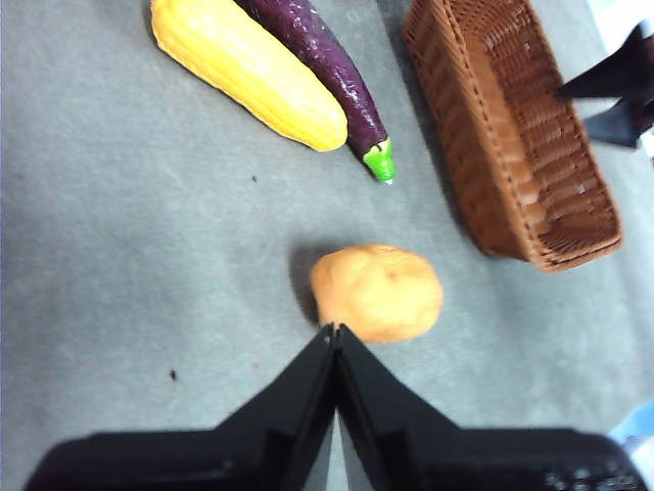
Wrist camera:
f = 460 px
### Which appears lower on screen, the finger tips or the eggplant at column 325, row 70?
the finger tips

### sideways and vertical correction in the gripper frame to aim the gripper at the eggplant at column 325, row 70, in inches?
left: 0.2, up: 2.9

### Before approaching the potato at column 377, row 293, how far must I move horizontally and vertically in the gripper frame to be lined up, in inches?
right: 0.9, down: 1.5

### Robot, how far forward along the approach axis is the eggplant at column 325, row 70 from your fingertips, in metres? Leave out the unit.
0.216

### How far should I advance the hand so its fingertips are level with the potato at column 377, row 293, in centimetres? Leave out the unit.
10.5

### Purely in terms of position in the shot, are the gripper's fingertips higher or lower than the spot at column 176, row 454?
higher

